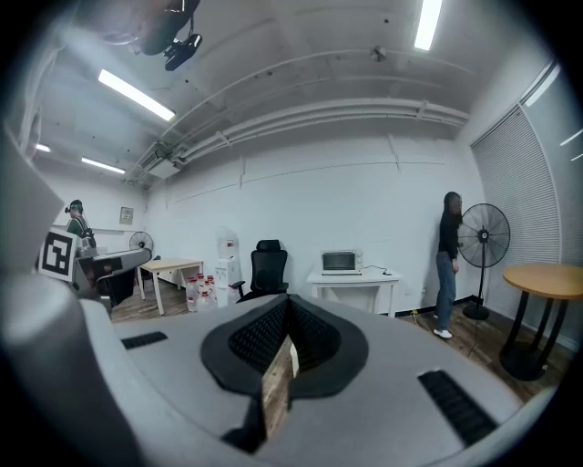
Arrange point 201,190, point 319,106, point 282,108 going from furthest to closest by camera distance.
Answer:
1. point 201,190
2. point 282,108
3. point 319,106

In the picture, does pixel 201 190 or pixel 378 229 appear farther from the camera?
pixel 201 190

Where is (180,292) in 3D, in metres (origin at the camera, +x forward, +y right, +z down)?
(2.366, -2.391, 1.408)

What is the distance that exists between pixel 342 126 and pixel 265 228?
203.7 cm

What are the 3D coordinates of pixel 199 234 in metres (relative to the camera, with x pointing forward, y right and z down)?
(2.431, -1.789, 0.140)

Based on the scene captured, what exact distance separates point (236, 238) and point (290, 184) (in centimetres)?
120.3

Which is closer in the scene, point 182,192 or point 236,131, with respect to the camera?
point 236,131

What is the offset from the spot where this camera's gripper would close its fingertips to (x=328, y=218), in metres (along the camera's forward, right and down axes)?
(1.672, 0.509, -0.178)

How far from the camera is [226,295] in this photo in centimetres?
179.6

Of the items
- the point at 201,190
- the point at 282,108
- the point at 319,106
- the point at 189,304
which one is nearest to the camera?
the point at 319,106

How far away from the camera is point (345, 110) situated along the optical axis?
4.506 feet

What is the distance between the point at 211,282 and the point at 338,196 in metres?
2.30

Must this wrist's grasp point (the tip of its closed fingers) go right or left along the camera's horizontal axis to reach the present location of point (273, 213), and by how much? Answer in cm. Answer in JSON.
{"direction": "left", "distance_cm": 24.0}

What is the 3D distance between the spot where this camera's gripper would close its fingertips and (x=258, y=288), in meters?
1.83

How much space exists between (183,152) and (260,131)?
1617 millimetres

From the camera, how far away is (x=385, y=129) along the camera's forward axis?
1621mm

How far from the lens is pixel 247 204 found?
2.16m

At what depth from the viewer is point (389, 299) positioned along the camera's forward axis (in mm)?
1455

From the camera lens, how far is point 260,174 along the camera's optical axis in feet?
7.03

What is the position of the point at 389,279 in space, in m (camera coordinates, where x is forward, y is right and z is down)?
(1.012, 0.868, 0.454)

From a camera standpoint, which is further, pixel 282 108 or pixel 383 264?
pixel 282 108

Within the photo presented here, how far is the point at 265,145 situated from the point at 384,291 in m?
2.90

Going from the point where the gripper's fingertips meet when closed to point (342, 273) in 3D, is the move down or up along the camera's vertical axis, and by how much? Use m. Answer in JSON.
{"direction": "down", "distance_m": 0.391}

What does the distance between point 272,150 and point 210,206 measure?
153.6 centimetres

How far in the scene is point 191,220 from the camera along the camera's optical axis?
8.350 ft

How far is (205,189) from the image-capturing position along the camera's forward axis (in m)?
2.50

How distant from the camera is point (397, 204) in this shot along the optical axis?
1525 millimetres
